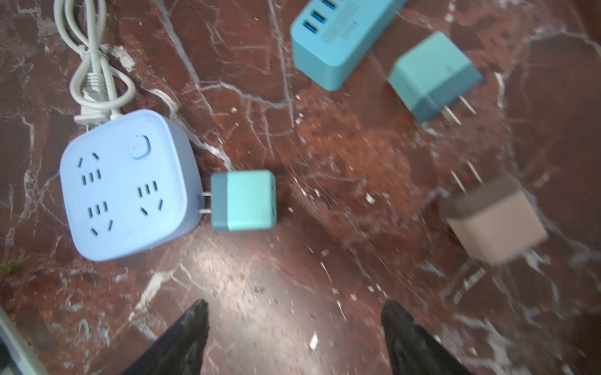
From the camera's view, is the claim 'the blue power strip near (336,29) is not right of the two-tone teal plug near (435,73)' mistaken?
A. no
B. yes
A

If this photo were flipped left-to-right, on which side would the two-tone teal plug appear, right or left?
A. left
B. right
A

